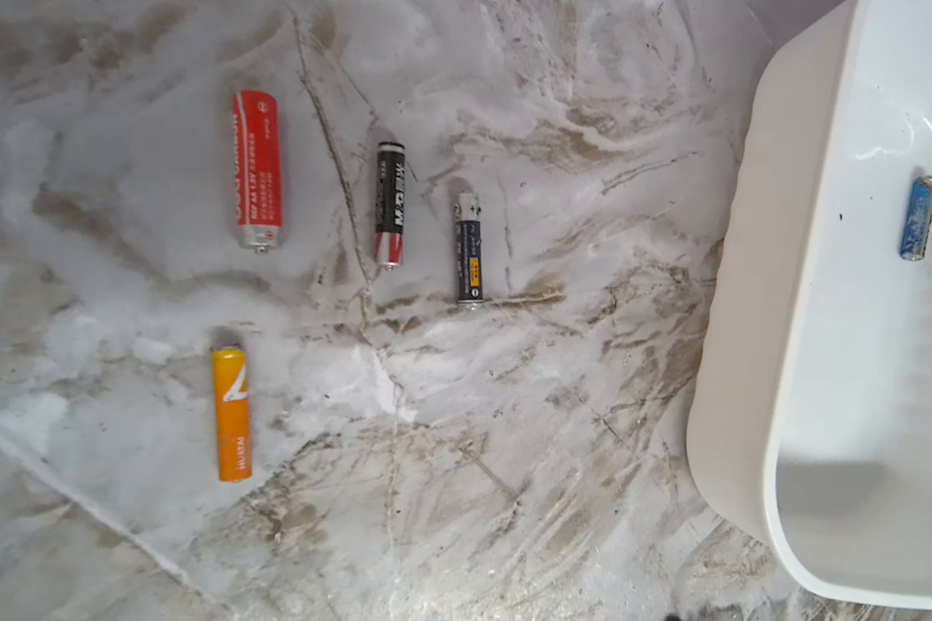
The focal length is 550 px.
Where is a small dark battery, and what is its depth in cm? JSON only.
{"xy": [468, 207], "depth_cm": 21.2}
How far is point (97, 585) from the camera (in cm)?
18.2
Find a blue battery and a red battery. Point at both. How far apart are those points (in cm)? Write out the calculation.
Blue battery: pixel (921, 200), depth ≈ 30.6 cm
Red battery: pixel (255, 111), depth ≈ 18.1 cm
Gap across the image ≈ 30.9 cm
Depth gap = 30.6 - 18.1 = 12.5 cm
Total distance = √(gap across the image² + depth gap²) = √(30.9² + 12.5²) = 33.3 cm
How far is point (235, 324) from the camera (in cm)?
19.3
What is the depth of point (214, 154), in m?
0.189
